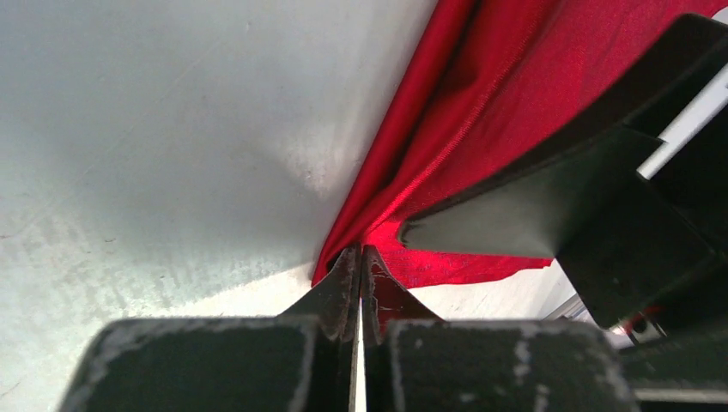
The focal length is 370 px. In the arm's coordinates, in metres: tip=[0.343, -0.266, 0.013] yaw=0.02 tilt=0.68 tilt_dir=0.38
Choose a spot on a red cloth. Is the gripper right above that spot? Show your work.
Red cloth: at (531, 55)
Spot straight below the gripper: (355, 245)
Offset right in the picture ≈ 0.095 m
Offset up in the picture ≈ 0.060 m
Picture right, in the arm's axes = (cos(yaw), sin(yaw)) = (cos(0.02), sin(0.02)) = (1.000, 0.020)
Picture up, in the arm's axes = (-sin(yaw), cos(yaw)) = (-0.020, 1.000)
Move = offset right * picture right + offset up * picture up = 0.095 * (1.000, 0.020) + 0.060 * (-0.020, 1.000) = (0.094, 0.062) m
New position = tip + move = (0.343, -0.266) + (0.094, 0.062) = (0.437, -0.204) m
Distance to move = sqrt(0.094^2 + 0.062^2) = 0.113 m
Lined up (within 0.02 m)? 0.113 >= 0.02, so no
